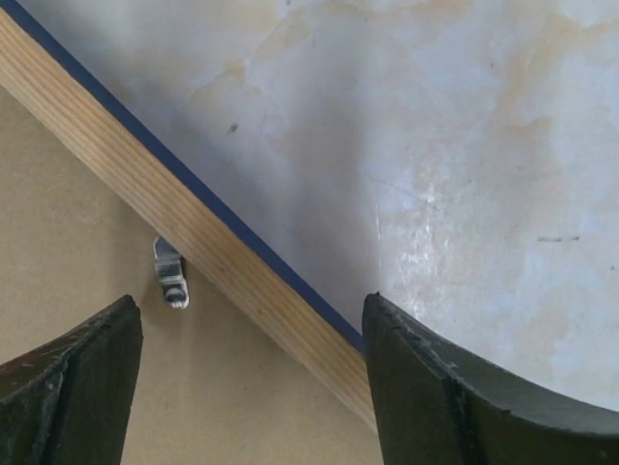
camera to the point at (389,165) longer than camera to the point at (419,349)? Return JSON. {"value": true}
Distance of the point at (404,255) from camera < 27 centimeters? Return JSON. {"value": true}
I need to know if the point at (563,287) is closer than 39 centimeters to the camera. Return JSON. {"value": true}
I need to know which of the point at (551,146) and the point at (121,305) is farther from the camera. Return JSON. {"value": "point at (551,146)"}
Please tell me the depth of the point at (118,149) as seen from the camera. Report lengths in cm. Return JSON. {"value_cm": 14.1}
